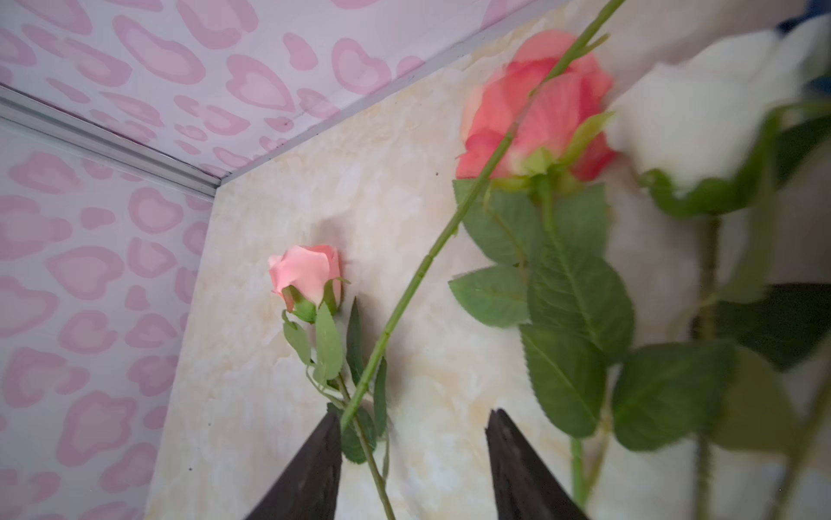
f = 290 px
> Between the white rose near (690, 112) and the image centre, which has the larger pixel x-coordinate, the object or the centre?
the object
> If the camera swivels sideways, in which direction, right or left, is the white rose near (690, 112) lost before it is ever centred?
left
